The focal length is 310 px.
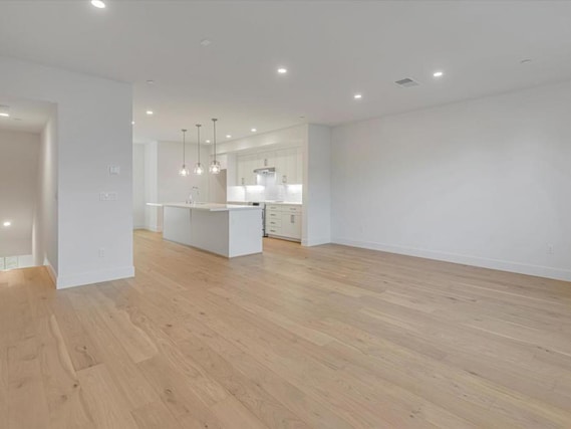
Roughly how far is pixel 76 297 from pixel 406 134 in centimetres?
591

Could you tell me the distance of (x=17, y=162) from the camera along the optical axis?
6710 millimetres

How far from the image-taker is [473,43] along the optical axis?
3168 mm

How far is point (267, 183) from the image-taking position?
9155 mm

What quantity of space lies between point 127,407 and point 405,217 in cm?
551

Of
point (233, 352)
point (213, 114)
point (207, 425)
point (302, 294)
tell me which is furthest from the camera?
point (213, 114)

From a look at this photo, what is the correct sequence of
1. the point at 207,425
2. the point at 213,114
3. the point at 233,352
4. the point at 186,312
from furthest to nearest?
the point at 213,114
the point at 186,312
the point at 233,352
the point at 207,425

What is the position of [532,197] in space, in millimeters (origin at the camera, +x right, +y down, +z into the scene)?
(3685, -255, 4550)

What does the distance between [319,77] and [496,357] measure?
11.8 feet

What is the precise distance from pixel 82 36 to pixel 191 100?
2137 millimetres

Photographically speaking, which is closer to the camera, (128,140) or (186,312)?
(186,312)

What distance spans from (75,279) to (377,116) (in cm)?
585

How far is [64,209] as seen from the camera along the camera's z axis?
153 inches

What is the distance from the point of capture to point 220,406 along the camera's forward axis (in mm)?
1769

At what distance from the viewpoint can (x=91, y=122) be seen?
4.03 metres

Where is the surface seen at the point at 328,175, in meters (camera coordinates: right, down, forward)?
(1.03, -0.94, 7.34)

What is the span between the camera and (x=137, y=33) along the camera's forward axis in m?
2.98

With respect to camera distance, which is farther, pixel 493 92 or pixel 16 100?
pixel 493 92

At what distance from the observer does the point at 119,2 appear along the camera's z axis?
8.18ft

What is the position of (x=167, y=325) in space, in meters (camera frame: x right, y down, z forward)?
(-1.09, 1.02, 2.86)

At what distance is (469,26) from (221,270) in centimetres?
427

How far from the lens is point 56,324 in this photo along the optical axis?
9.47ft
